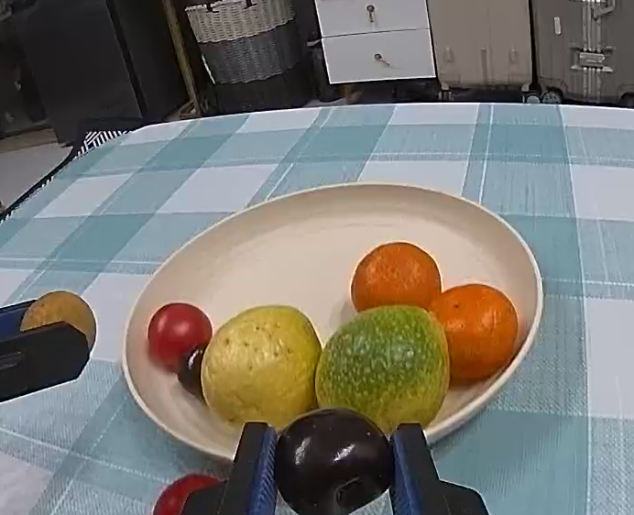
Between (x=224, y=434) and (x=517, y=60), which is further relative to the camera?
(x=517, y=60)

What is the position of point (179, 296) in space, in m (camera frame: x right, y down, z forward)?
(-0.075, 0.020, 0.299)

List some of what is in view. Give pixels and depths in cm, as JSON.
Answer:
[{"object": "plum", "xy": [334, 465], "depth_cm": 10.8}, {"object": "plate", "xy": [305, 241], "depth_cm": 33.1}]

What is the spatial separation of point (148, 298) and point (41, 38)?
213.3cm

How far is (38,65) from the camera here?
2.013 m

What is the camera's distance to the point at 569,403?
0.681 ft

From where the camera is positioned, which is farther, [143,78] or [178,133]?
[143,78]

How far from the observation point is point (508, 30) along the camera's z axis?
1479mm

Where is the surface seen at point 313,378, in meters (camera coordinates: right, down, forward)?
(-0.001, 0.045, 0.208)

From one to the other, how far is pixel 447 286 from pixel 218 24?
1640mm

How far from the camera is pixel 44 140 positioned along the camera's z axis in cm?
239.7

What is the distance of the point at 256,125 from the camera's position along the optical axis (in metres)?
0.536

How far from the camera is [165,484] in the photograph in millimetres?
214

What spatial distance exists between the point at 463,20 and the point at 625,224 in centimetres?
139.9

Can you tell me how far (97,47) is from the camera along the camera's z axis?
1.885 meters

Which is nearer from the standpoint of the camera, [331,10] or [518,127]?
[518,127]

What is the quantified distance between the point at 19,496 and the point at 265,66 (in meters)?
1.708

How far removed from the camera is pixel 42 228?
0.452 metres
